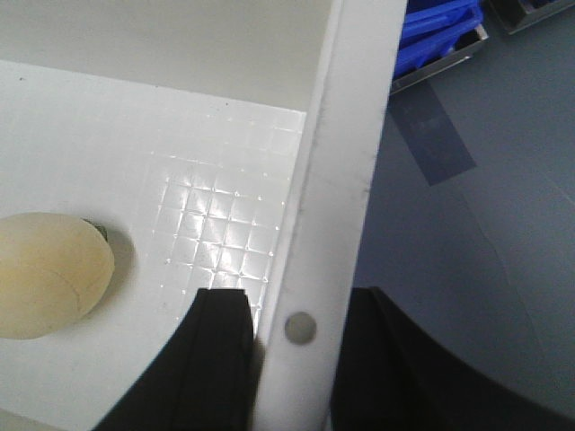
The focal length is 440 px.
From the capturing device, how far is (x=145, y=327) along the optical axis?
371 millimetres

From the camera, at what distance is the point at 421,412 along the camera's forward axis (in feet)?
0.223

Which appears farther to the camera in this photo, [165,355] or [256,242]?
[256,242]

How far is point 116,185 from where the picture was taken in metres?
0.433

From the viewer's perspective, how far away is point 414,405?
0.071 meters

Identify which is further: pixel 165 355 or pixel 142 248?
pixel 142 248

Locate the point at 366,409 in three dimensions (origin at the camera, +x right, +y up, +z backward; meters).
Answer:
(0.013, -0.035, -0.076)

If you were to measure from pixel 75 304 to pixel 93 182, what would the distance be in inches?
7.61

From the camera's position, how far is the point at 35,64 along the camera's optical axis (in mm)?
530

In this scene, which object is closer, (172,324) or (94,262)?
(94,262)

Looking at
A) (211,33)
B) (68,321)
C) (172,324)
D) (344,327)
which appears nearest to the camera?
(344,327)

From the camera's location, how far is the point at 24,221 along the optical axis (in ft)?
0.869

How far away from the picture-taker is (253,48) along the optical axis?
0.248 meters

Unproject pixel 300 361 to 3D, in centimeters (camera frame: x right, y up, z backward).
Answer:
(0.2, -2.8, -7.7)

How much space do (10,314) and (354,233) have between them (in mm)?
237

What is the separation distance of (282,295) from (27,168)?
49.3 cm

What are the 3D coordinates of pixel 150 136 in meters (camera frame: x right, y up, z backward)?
(-0.136, 0.065, -0.443)

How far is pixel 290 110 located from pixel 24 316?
26.3 cm

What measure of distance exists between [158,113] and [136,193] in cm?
9.0

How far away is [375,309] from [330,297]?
0.076 feet

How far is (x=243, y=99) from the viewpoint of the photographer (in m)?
0.411

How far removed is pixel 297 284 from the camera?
81mm

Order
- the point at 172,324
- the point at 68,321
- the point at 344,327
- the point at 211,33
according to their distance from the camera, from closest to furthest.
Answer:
1. the point at 344,327
2. the point at 211,33
3. the point at 68,321
4. the point at 172,324
